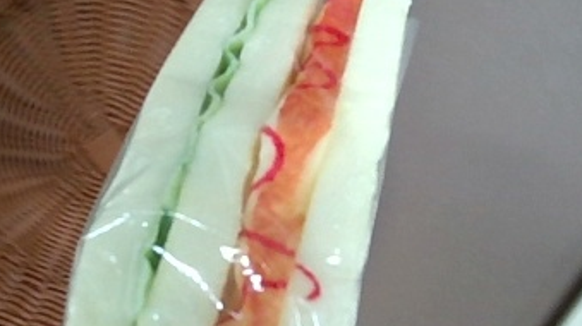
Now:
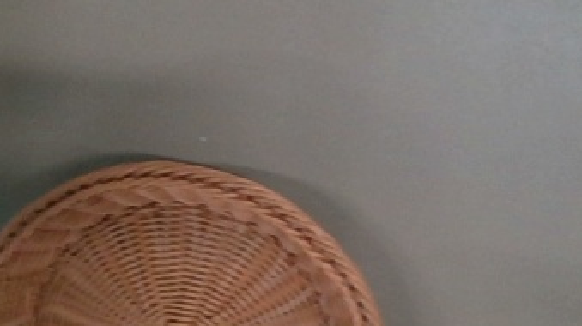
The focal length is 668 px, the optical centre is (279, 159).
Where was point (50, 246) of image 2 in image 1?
out of view
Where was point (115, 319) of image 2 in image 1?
[50, 97]
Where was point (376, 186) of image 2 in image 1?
hidden
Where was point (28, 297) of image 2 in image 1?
out of view
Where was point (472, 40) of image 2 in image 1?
out of view
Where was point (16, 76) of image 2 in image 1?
out of view
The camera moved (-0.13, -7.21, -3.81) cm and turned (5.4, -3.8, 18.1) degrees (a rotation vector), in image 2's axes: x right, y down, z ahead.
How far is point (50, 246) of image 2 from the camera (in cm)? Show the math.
In image 1: out of view, so can't triangulate
Depth by eye ~ 46.0 cm
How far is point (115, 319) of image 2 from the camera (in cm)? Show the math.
In image 1: (50, 97)
Lens distortion: small
Corrected for the turn = (50, 97) rotated by (-5.4, 3.8, -18.1) degrees = (100, 226)
Parallax in y = 226 - 319 = -93 px
Pixels from centre = 226 - 159 = 67 px
Depth = (focal length * move down - pixels from centre * move ahead) / parallax = (668 * (-7.21) - 67 * (-3.81)) / (-93) = (-4816.28 - (-255.27)) / (-93) = -4561.01 / (-93) = 49.0 cm
